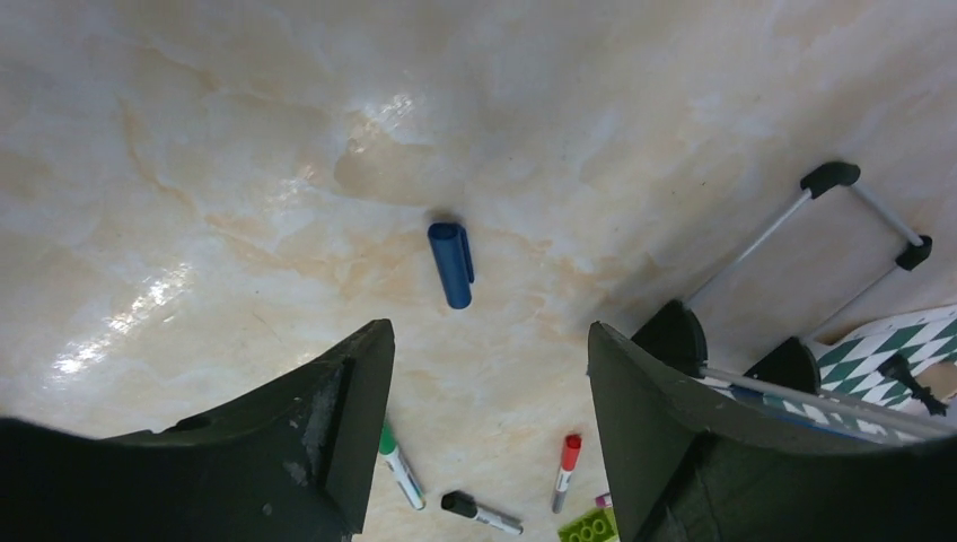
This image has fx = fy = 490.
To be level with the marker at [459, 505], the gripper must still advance 19 mm.
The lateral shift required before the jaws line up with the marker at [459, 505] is 20 mm left.
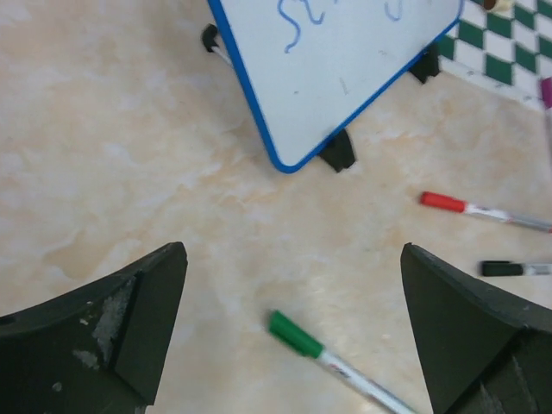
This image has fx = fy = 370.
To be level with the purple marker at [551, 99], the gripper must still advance 274 mm.
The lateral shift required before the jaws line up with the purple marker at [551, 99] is 290 mm right.
